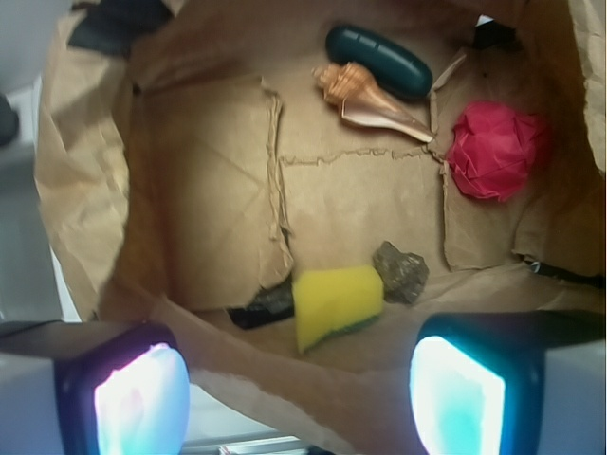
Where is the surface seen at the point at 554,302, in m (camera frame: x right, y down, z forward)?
(0.135, 0.036, 0.148)

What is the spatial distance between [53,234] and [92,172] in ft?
0.085

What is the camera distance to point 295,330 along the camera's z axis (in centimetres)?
19.4

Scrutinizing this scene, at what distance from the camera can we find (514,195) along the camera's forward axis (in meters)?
0.203

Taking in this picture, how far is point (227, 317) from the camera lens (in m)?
0.206

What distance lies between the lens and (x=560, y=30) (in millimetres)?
124

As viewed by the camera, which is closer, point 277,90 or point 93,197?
point 93,197

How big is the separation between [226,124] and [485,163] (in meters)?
0.159

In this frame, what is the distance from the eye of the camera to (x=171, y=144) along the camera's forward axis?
0.205 metres

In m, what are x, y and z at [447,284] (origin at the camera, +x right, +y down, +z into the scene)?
(0.107, 0.036, 0.208)

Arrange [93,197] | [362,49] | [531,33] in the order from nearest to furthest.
1. [93,197]
2. [531,33]
3. [362,49]

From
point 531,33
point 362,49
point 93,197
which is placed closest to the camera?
point 93,197

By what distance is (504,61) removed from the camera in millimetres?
192

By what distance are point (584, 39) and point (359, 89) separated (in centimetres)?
10.8

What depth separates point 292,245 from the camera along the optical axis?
0.680 ft

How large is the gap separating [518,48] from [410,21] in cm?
7.0

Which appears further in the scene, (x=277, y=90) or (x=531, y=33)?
(x=277, y=90)

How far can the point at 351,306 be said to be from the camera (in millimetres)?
181

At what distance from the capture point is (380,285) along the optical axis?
0.185m

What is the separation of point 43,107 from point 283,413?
0.428ft

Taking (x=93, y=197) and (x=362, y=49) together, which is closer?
(x=93, y=197)

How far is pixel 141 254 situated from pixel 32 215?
0.586ft

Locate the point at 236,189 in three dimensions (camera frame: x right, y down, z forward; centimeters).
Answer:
(-3.5, -2.8, 20.6)
